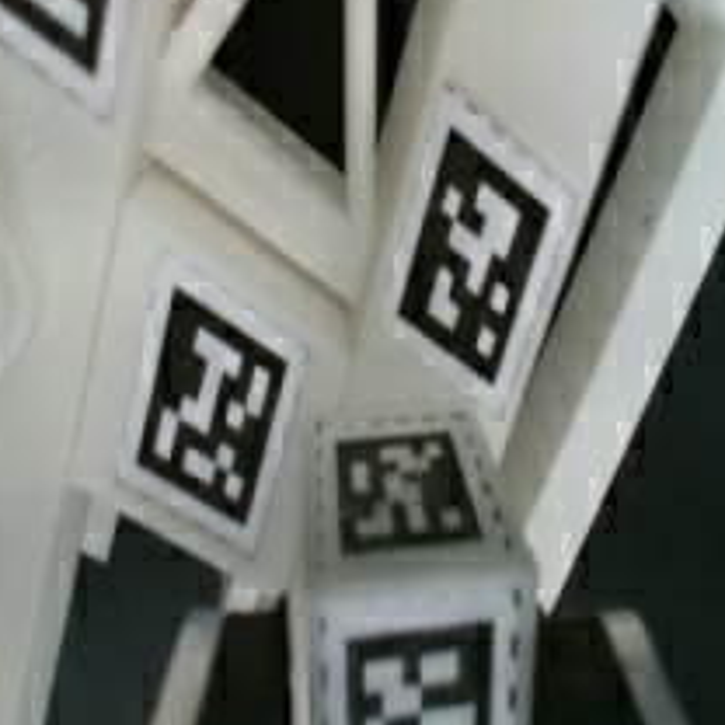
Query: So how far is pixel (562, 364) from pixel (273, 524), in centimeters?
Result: 13.0 centimeters
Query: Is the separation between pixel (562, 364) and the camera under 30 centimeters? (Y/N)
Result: Y
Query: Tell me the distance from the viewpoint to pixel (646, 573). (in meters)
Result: 0.238 meters
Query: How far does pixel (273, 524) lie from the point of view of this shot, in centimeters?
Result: 10.1 centimeters
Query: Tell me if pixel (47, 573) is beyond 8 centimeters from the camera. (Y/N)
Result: Y
